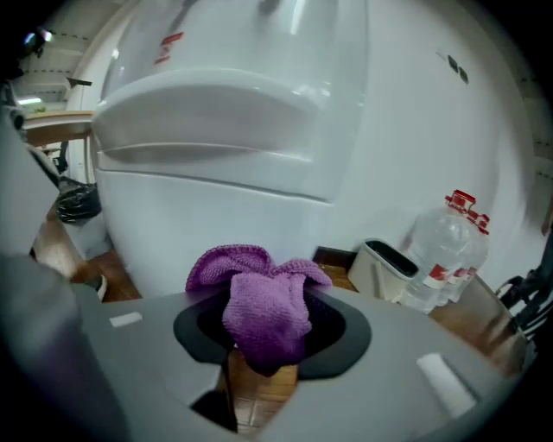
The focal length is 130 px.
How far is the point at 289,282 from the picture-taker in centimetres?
7.9

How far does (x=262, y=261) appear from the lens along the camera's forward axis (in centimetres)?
8.8

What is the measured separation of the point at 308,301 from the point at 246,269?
0.047 m

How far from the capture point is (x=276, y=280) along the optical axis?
3.00 inches

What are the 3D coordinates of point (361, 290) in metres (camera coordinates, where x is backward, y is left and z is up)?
(-0.416, -0.340, -0.289)

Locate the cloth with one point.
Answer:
(263, 316)

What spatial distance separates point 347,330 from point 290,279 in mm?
45

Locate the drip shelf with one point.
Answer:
[215,113]

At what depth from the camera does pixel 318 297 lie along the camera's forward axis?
2.77 inches

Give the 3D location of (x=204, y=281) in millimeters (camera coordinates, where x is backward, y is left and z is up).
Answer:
(-81, 51, -47)

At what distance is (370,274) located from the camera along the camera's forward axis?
0.398 m

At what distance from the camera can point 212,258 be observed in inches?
3.53

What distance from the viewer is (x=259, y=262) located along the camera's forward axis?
0.088 metres

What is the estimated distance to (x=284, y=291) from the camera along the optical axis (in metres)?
0.073
